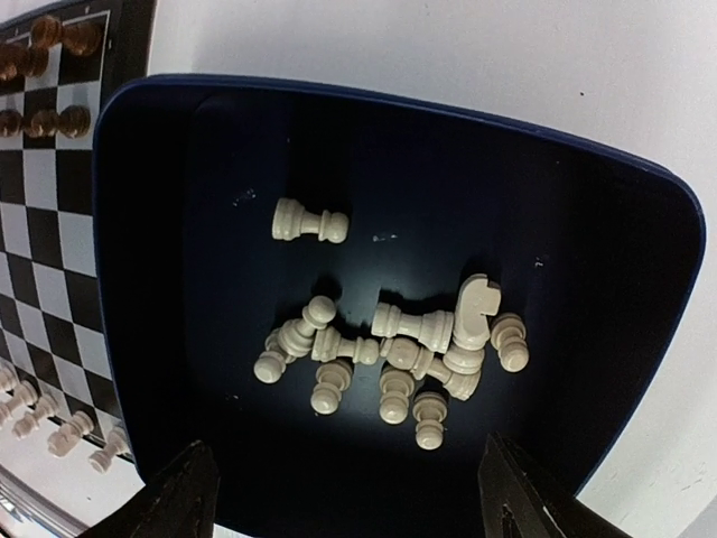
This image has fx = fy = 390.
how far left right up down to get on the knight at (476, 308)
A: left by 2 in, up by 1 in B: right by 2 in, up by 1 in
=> B
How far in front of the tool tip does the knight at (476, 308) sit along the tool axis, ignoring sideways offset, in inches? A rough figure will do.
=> 2 in
